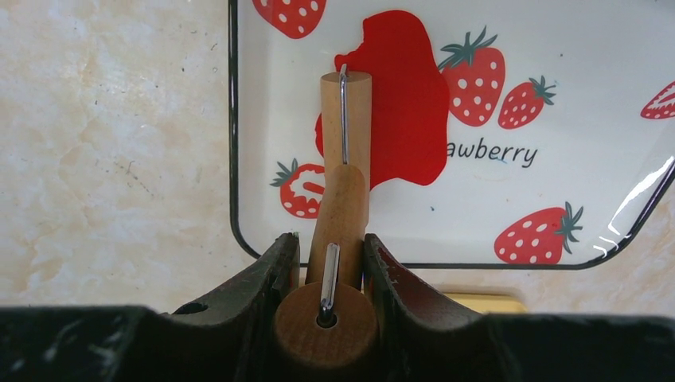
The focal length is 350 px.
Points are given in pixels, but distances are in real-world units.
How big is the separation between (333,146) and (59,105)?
0.170 meters

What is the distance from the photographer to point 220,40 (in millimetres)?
200

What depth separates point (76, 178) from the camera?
23.0 centimetres

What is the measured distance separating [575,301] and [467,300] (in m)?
0.141

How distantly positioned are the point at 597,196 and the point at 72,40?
40.6 centimetres

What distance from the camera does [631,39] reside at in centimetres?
23.3

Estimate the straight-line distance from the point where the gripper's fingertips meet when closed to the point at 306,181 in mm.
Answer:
109

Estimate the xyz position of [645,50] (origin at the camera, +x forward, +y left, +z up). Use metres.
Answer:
(0.238, -0.216, 0.100)

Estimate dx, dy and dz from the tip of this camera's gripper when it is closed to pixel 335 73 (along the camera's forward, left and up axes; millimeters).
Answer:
(50, -3, 90)

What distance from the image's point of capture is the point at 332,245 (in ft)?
0.395

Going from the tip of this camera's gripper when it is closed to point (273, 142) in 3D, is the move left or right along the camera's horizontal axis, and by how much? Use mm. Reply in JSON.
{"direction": "left", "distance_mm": 40}

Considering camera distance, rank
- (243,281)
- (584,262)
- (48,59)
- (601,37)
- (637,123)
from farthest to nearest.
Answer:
(584,262), (637,123), (601,37), (48,59), (243,281)

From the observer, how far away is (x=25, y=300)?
27.4cm

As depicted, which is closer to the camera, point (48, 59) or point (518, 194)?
point (48, 59)

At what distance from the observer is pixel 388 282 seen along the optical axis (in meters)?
0.089

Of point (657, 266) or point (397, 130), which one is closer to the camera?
point (397, 130)

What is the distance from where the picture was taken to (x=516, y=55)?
0.227 m

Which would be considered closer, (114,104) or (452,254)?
(114,104)

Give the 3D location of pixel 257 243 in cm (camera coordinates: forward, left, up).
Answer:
(27.7, 6.5, -4.0)

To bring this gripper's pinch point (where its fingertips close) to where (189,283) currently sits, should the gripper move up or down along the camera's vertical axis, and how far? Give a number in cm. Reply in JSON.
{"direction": "down", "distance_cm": 5.6}

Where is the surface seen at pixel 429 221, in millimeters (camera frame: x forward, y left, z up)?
(288, -77, -24)

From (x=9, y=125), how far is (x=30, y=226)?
0.076m

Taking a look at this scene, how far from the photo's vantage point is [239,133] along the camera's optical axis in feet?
0.750

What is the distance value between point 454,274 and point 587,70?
198 millimetres

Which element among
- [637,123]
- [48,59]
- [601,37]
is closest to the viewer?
[48,59]

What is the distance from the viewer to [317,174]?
25.1 cm

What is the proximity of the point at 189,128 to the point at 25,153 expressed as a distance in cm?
10.5
